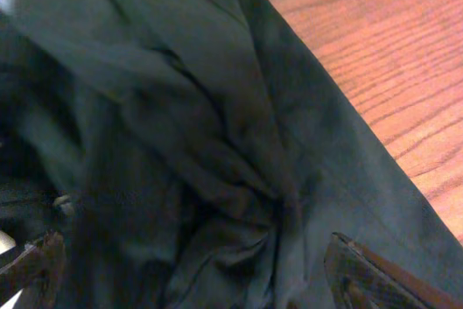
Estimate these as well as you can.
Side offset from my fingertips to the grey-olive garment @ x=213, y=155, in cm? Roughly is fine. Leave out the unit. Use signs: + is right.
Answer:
+1
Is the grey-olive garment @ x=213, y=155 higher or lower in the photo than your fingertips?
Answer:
higher
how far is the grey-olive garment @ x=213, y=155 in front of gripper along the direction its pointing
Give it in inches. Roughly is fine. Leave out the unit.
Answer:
3
